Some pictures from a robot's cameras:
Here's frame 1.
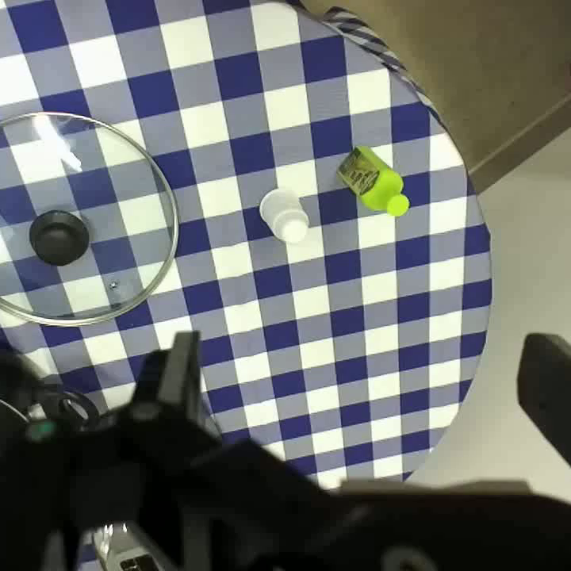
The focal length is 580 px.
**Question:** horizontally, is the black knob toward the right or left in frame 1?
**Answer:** left

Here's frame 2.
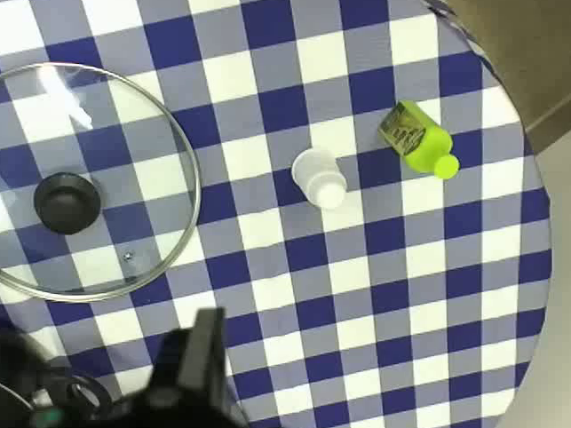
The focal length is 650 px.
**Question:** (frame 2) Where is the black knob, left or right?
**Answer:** left

